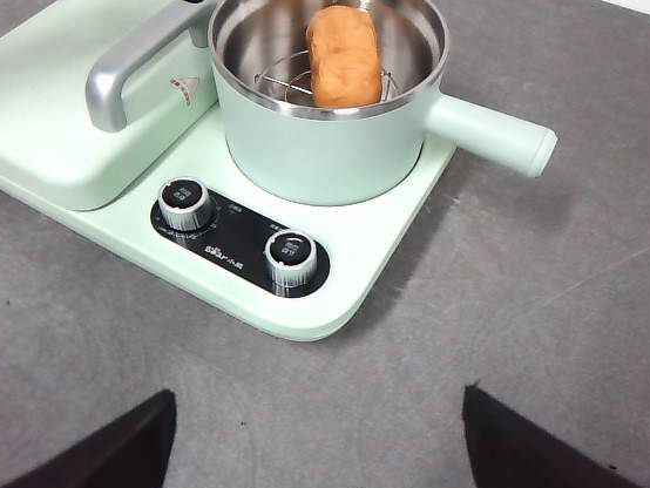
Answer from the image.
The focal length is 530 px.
[INFO] end effector line-up move for the potato located at column 344, row 54: right 1.6 cm / up 8.3 cm
[INFO] jaw tips to the potato located at column 344, row 54 forward along the gripper's pointing direction: 27.0 cm
